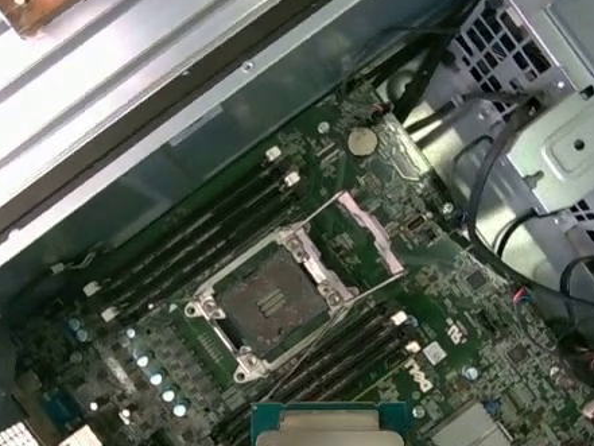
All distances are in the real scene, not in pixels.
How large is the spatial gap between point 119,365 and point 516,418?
0.905 ft

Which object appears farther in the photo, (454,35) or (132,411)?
(454,35)

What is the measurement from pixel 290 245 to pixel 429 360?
124mm

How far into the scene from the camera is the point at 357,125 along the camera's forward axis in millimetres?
372

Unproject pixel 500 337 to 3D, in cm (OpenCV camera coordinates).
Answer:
(14.1, 7.9, 36.2)

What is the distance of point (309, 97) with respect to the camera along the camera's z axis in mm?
350

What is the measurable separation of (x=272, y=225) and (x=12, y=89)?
21.4cm

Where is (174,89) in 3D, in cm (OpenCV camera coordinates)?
(-4.9, -5.3, 21.7)

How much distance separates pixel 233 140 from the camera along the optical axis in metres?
0.328

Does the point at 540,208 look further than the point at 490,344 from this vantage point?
No

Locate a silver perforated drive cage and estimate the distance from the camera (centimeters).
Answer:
(583, 142), 29.0 centimeters

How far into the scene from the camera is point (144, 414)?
352mm

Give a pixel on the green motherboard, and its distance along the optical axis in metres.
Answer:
(127, 386), 0.354 metres

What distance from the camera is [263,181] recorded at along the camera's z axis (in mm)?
364

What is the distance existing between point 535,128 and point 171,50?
0.253m

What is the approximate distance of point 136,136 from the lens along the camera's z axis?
0.217 m

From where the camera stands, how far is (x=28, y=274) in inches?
11.34

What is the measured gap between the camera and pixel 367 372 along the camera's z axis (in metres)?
0.355

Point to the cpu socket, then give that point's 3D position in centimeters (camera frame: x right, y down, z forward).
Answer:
(270,305), at (-1.8, 5.6, 35.8)

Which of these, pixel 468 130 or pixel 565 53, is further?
pixel 468 130
